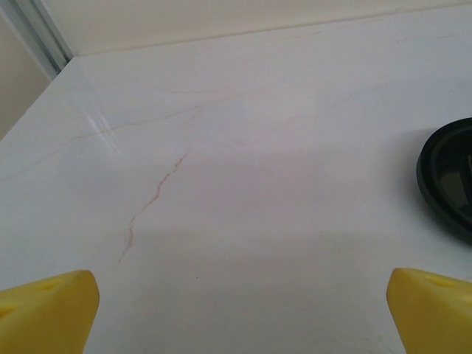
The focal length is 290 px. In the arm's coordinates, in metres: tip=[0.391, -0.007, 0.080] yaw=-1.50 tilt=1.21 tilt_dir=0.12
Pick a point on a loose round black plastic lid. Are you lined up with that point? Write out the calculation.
Loose round black plastic lid: at (450, 178)
Where the gripper would land, going straight down: (258, 339)
Error right in the image: about 0.123 m
Error up in the image: about 0.081 m
Image right, in the arm's axes = (cos(yaw), sin(yaw)) = (cos(-1.50), sin(-1.50)) = (0.071, -0.997)
Image up, in the arm's axes = (-sin(yaw), cos(yaw)) = (0.997, 0.071)
Move = error right * image right + error up * image up = 0.123 * (0.071, -0.997) + 0.081 * (0.997, 0.071) = (0.089, -0.117) m
Goal = tip + move = (0.391, -0.007) + (0.089, -0.117) = (0.480, -0.124) m
Length of the move = sqrt(0.089^2 + (-0.117)^2) = 0.147 m
Lined up (within 0.02 m)? 0.147 >= 0.02, so no
